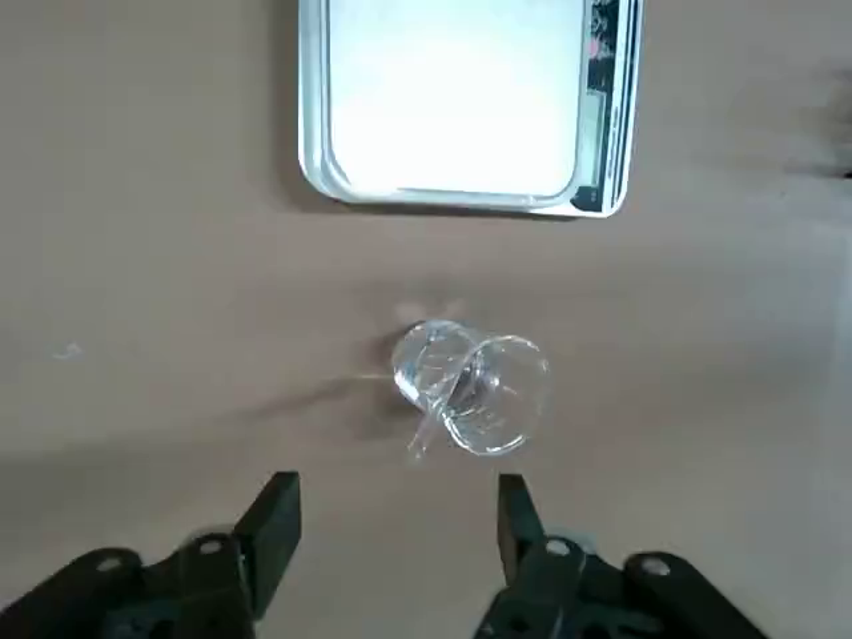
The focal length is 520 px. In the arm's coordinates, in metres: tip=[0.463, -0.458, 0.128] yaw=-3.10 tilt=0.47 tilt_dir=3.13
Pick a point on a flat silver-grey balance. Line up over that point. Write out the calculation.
Flat silver-grey balance: at (451, 100)
Spot straight below the gripper: (303, 389)
Gap right in the picture ≈ 0.068 m
Gap up in the picture ≈ 0.144 m
Picture right, in the arm's axes = (cos(yaw), sin(yaw)) = (cos(-3.10), sin(-3.10)) = (-0.999, -0.042)
Picture up, in the arm's axes = (-sin(yaw), cos(yaw)) = (0.042, -0.999)
Move = gap right · picture right + gap up · picture up = 0.068 · (-0.999, -0.042) + 0.144 · (0.042, -0.999) = (-0.062, -0.147) m
New position = tip + move = (0.463, -0.458) + (-0.062, -0.147) = (0.401, -0.605) m
Length of the move = √((-0.062)² + (-0.147)²) = 0.160 m
Already lined up (within 0.02 m)? 0.160 ≥ 0.02, so no
